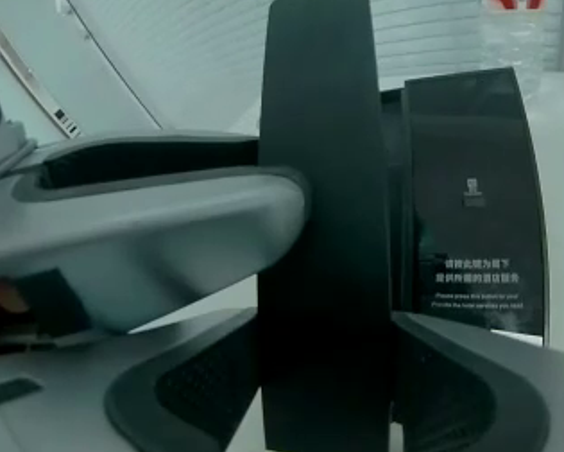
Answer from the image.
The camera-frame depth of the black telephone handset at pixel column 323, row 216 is 9.4 centimeters.
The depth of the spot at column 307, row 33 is 9.4 centimeters.
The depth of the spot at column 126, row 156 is 10.6 centimeters.
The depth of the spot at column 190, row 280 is 7.2 centimeters.
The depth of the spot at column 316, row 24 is 9.3 centimeters.
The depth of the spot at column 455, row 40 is 27.6 centimeters.
